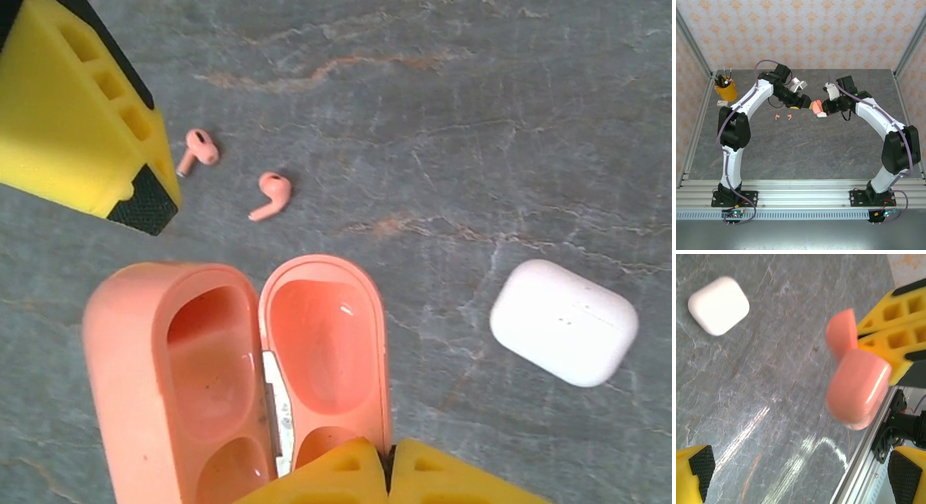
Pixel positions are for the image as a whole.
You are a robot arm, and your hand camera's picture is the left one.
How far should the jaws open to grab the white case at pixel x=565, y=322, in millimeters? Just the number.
59
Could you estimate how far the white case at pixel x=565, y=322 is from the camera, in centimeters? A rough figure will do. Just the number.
21
